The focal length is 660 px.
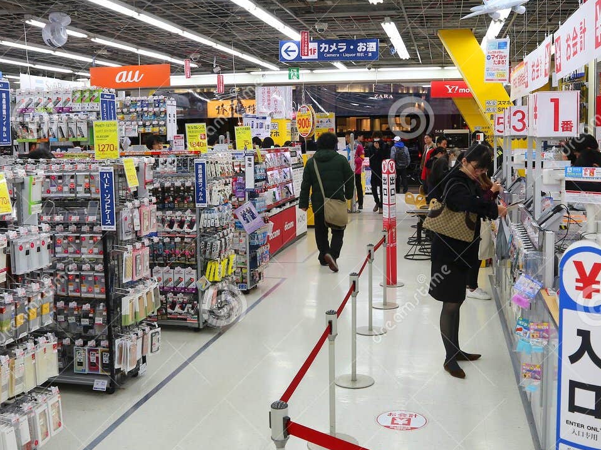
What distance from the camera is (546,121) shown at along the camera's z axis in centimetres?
501

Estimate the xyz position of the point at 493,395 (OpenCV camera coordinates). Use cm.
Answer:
(140, 124, 474)

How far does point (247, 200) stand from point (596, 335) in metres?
6.42

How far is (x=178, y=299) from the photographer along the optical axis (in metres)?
6.49

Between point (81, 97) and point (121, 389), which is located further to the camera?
point (81, 97)

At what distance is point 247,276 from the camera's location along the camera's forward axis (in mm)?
7831

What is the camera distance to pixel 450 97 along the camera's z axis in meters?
23.7

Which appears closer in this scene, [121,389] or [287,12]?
[121,389]

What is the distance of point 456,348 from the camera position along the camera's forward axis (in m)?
5.17

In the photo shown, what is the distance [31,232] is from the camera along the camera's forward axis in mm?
3859

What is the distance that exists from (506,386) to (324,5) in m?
12.9

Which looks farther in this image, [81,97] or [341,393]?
[81,97]

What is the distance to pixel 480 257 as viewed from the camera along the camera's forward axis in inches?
222

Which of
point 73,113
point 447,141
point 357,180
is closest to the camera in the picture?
point 73,113

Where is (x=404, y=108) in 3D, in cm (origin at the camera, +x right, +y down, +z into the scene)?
(394, -440, 2482)

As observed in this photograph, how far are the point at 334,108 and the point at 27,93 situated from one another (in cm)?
1904

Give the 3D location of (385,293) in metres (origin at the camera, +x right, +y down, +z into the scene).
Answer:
(0.90, 0.73, 6.98)

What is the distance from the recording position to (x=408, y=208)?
15727mm

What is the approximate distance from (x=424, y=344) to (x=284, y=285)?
2736 millimetres

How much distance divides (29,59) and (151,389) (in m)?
22.0

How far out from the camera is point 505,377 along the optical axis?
5075 mm

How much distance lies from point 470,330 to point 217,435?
2994mm

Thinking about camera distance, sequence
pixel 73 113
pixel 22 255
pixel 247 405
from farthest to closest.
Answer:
pixel 73 113 → pixel 247 405 → pixel 22 255
